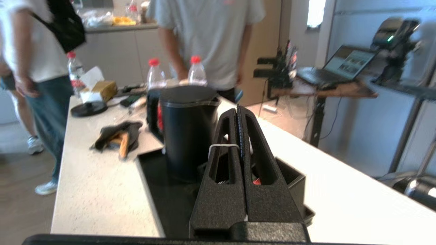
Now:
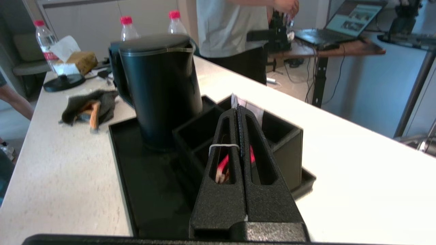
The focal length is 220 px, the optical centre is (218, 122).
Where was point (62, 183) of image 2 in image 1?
[101, 205]
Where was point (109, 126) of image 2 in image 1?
[138, 155]
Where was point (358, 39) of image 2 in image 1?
[353, 81]
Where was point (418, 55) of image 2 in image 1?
[407, 99]
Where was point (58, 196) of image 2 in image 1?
[100, 217]
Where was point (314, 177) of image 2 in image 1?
[313, 213]
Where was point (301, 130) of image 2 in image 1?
[304, 176]
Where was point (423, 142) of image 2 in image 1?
[414, 180]
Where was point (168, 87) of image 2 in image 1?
[197, 131]
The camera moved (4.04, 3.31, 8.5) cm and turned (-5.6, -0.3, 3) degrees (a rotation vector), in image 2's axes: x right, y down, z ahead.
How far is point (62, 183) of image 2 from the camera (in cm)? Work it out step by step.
In image 1: (101, 205)
Lens distortion: small
With the camera's turn undone = (101, 205) rotated by (5.6, 0.3, -3) degrees = (110, 187)
Shift in x = 110 − 62 = 48 px
Pixels from centre = 110 − 218 = -108 px
Depth = (focal length × move right − pixels from centre × move ahead) / shift = (220 × 4.04 − (-108) × 8.5) / 48 = (888.8 − (-918)) / 48 = 1806.8 / 48 = 37.6 cm
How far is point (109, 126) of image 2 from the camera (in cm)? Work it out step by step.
In image 1: (138, 155)
Lens distortion: small
With the camera's turn undone = (138, 155) rotated by (5.6, 0.3, -3) degrees = (141, 137)
Shift in x = 141 − 109 = 32 px
Pixels from centre = 141 − 218 = -77 px
Depth = (focal length × move right − pixels from centre × move ahead) / shift = (220 × 4.04 − (-77) × 8.5) / 32 = (888.8 − (-654.5)) / 32 = 1543.3 / 32 = 48.2 cm
